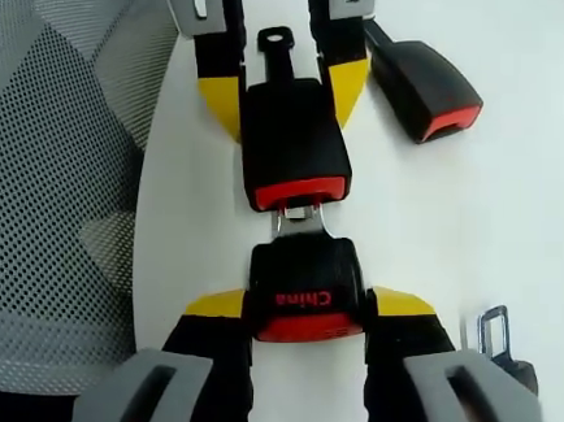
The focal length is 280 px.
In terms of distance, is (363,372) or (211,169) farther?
(211,169)

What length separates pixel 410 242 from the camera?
0.458 feet

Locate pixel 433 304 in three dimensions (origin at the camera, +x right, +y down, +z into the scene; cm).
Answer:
(8.0, 5.3, 12.7)

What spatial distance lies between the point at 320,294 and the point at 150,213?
11.0cm

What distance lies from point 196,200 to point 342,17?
126 millimetres

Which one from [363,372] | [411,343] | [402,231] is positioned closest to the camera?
[411,343]

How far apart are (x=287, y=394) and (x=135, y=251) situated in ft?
0.382

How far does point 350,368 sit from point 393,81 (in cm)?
17.0

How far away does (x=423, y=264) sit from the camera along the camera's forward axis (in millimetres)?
135

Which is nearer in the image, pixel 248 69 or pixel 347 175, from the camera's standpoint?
pixel 347 175

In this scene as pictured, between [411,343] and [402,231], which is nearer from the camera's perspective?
[411,343]

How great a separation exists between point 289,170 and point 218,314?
70mm

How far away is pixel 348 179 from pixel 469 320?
108 millimetres

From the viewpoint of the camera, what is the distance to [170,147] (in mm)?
170

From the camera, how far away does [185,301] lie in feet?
0.453

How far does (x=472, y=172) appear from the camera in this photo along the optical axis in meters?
0.149

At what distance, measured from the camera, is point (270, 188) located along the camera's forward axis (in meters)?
0.127

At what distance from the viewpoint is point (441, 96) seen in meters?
0.131

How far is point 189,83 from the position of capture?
0.188 metres

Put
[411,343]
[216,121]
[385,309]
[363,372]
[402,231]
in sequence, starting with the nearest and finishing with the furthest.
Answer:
[411,343], [385,309], [363,372], [402,231], [216,121]

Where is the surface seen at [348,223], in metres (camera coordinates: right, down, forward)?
(0.036, 0.007, 0.146)

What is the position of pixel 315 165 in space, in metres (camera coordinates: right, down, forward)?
(0.015, -0.021, 0.126)

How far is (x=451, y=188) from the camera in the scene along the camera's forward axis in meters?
0.147
